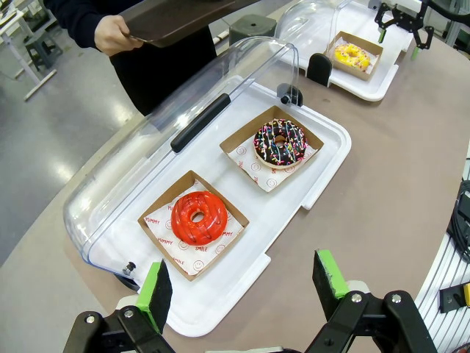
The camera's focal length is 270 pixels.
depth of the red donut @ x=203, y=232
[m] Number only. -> 0.398
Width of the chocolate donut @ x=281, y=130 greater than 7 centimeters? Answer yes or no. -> Yes.
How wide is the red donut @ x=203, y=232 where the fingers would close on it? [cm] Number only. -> 9.0
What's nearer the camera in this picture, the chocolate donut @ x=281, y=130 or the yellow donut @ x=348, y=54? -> chocolate donut
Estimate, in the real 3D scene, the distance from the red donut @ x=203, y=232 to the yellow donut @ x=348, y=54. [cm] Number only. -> 52.9
